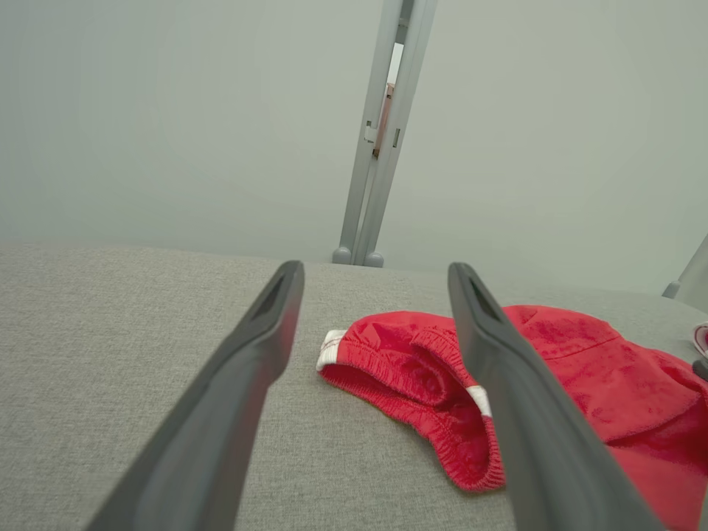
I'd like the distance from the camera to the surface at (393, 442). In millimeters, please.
236 millimeters.
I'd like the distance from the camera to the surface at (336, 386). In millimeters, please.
266 millimeters.
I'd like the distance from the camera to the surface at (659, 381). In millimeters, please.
247 millimeters.
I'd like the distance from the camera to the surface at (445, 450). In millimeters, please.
224 millimeters.
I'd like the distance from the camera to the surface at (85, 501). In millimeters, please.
178 millimeters.
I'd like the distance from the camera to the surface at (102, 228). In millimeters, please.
675 millimeters.
